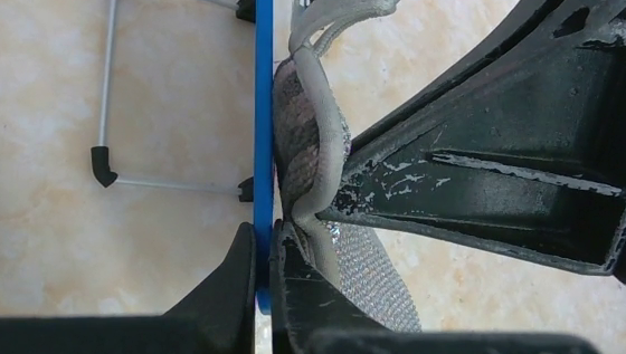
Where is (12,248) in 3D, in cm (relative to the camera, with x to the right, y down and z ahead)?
(-17.2, 4.1, 26.0)

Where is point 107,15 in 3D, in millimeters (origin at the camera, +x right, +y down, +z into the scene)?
(-144, -114, 324)

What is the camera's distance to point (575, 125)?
5.31 inches

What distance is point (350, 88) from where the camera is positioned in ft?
1.42

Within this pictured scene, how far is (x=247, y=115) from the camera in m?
0.37

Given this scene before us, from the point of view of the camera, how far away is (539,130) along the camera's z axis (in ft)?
0.45

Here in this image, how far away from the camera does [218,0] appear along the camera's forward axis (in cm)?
37.4

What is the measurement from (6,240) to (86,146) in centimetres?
7.3

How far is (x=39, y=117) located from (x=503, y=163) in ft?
0.88

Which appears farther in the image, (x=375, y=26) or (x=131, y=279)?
(x=375, y=26)

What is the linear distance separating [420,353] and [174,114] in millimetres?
324

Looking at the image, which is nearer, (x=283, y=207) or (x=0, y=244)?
(x=283, y=207)

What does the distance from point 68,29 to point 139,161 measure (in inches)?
3.95

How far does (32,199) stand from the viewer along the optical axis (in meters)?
0.27

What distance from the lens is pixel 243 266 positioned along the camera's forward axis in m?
0.10

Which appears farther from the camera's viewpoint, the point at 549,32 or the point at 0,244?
the point at 0,244

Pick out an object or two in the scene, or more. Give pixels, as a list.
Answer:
- wire stand [107,70]

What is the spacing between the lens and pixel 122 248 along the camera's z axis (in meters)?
0.29
